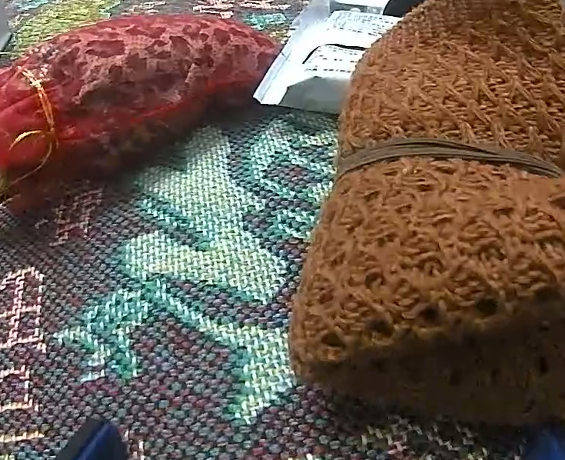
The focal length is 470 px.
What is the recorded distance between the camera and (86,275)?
159 millimetres

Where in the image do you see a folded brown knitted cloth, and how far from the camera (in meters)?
[469, 215], 0.089 meters

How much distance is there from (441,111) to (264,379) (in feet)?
0.283

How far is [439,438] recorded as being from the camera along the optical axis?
0.368 ft

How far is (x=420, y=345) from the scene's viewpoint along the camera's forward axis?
0.289 feet

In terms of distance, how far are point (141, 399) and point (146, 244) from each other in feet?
0.194

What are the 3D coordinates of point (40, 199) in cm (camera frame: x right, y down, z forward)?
(-9.8, -1.5, 17.4)

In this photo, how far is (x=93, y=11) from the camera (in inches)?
12.65

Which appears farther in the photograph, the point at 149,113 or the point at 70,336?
the point at 149,113

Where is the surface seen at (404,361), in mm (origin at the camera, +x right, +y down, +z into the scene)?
(25, 27, 94)

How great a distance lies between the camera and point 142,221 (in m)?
0.174

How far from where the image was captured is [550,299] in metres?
0.078

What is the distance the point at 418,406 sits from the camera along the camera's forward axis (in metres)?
0.102

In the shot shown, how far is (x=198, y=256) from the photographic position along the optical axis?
16.0 cm

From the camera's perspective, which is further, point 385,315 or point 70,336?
point 70,336

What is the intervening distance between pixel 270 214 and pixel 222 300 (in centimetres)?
3.9

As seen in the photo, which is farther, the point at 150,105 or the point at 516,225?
the point at 150,105

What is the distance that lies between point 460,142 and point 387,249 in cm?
3.3

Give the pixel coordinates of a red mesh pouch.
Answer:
(115, 91)

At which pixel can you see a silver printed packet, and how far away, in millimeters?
(361, 22), 208 millimeters
